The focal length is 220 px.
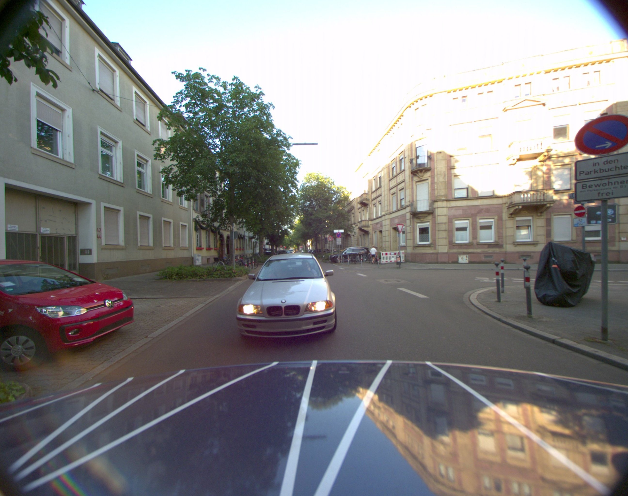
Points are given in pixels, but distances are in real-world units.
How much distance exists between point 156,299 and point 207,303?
6.83ft

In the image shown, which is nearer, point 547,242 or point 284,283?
point 284,283

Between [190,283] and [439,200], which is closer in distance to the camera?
[190,283]

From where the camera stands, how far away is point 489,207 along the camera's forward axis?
16892 millimetres

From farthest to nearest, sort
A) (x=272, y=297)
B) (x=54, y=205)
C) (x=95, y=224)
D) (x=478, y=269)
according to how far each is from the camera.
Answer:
(x=478, y=269), (x=95, y=224), (x=54, y=205), (x=272, y=297)

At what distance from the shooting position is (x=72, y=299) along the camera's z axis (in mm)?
3662

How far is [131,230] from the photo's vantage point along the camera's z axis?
12760mm

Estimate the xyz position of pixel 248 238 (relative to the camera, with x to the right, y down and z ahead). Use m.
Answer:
(-14.07, -2.55, 46.88)

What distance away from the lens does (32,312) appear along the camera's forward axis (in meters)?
3.05

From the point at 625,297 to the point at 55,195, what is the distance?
65.1ft

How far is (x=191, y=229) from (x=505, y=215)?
85.0ft

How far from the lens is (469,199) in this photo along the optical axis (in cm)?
1717

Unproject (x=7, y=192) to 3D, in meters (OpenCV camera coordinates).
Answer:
(-10.81, -2.03, 7.74)

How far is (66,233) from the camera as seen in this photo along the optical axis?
9711mm

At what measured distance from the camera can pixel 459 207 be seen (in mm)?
17460

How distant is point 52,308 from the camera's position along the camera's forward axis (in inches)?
126

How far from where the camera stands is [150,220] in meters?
14.5

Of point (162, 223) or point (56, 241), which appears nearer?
point (56, 241)

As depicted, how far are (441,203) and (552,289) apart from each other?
14.0 meters

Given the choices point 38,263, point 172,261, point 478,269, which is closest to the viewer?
point 38,263

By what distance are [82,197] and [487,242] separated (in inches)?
980

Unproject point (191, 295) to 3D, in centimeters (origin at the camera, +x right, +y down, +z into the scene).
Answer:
(-475, 172, 844)

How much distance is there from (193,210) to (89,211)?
10.7m
